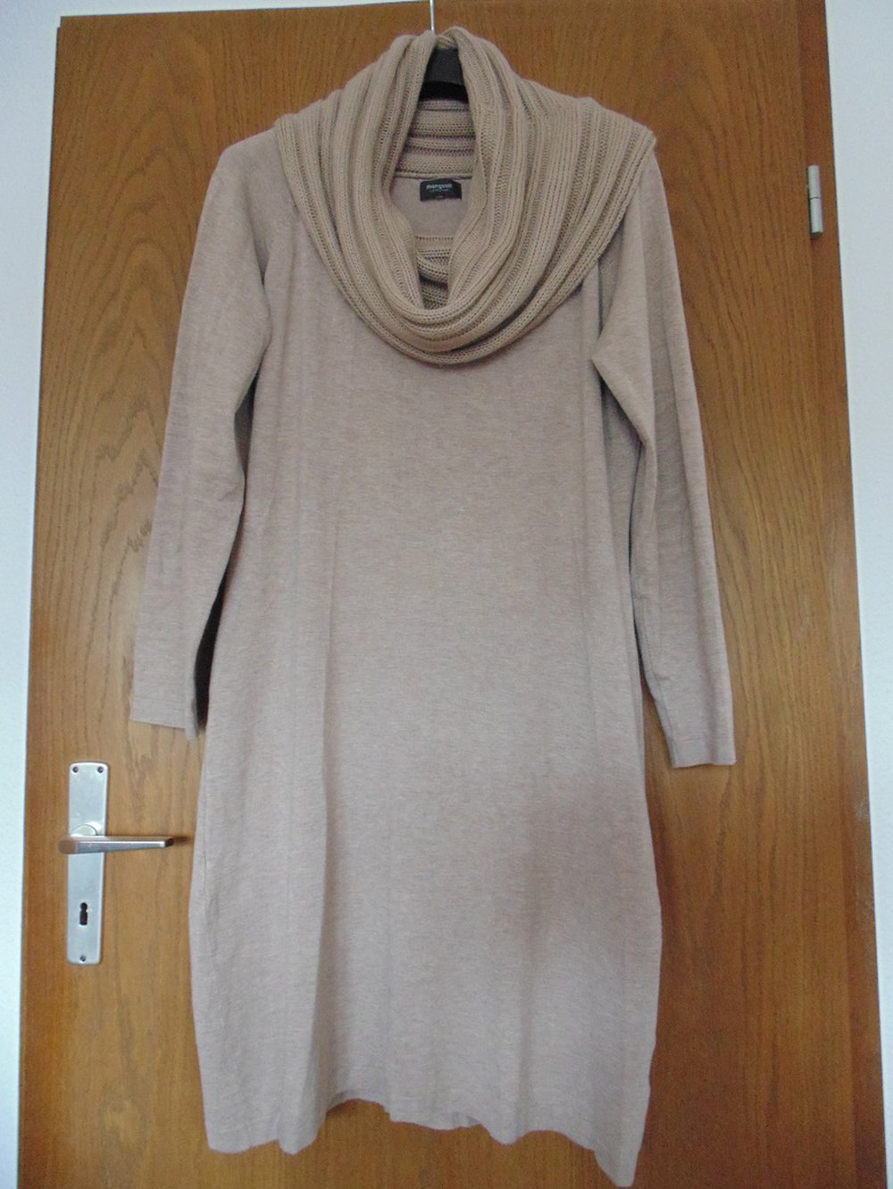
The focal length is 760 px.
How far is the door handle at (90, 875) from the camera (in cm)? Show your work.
Edges: (103, 763), (77, 965)
Actual size ≈ 20.7 cm
Size in pixels = √((103 - 77)² + (965 - 763)²) = 204 px
Distance = focal length · actual size / size in pixels = 760 · 20.7 / 204 = 77.1 cm
